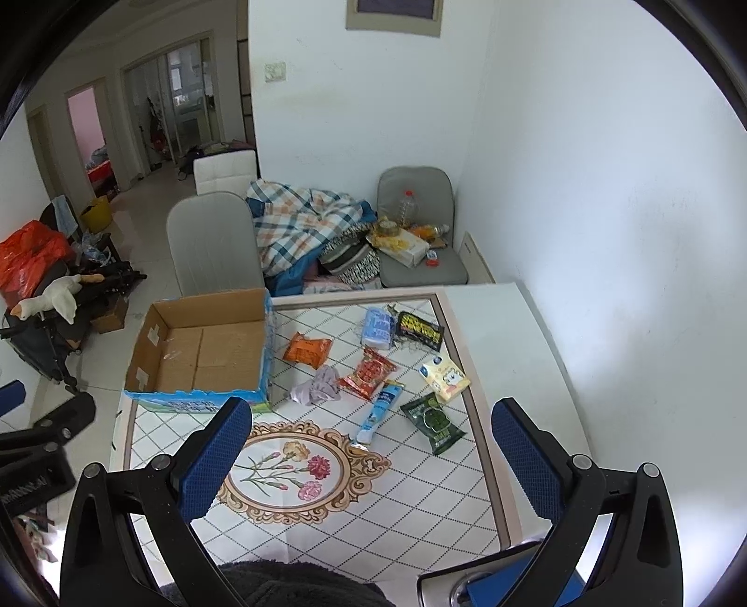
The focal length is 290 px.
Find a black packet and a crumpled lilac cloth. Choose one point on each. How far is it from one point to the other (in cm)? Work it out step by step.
Black packet: pixel (420, 332), depth ~ 67.1 cm
Crumpled lilac cloth: pixel (318, 385), depth ~ 54.8 cm
Gap across the image ~ 24.2 cm
Depth gap = 67.1 - 54.8 = 12.3 cm
Total distance = sqrt(gap across the image**2 + depth gap**2) = sqrt(24.2**2 + 12.3**2) = 27.1 cm
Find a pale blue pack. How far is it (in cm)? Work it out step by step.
Location: (378, 327)
Edges: (375, 348), (381, 308)
Size in pixels = sqrt((381 - 375)**2 + (348 - 308)**2) = 40 px
True size ~ 9.8 cm
Distance = focal length * true size / size in pixels = 290 * 9.8 / 40 = 71.0 cm
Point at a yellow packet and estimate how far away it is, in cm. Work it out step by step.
Location: (446, 374)
Edges: (430, 387), (458, 367)
Size in pixels = sqrt((458 - 430)**2 + (387 - 367)**2) = 34 px
True size ~ 7.0 cm
Distance = focal length * true size / size in pixels = 290 * 7.0 / 34 = 59.7 cm
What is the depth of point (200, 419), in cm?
51.3
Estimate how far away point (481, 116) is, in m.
0.94
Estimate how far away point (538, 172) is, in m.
0.69
